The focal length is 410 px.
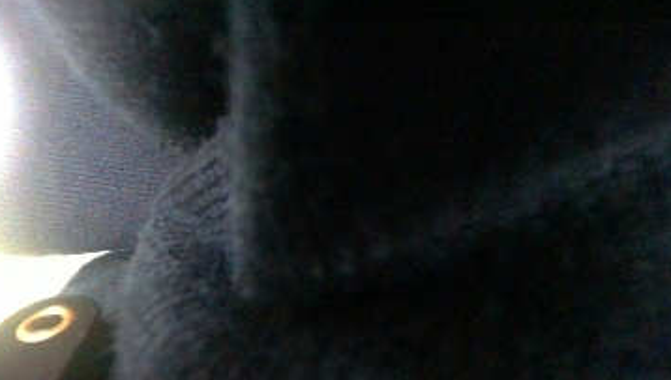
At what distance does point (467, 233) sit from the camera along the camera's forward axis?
2.17 inches

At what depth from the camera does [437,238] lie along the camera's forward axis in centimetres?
5.5

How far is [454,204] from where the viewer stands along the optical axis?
0.054 meters

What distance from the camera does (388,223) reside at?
5.4cm

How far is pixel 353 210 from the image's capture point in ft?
0.179

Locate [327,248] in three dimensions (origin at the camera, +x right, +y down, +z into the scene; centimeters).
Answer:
(-0.1, 0.8, 5.5)

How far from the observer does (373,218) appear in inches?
2.14

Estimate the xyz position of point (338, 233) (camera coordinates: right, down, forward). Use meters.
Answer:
(0.000, 0.006, 0.055)

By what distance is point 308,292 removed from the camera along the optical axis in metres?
0.057

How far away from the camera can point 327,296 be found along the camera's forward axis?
57 mm

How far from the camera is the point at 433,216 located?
0.179ft
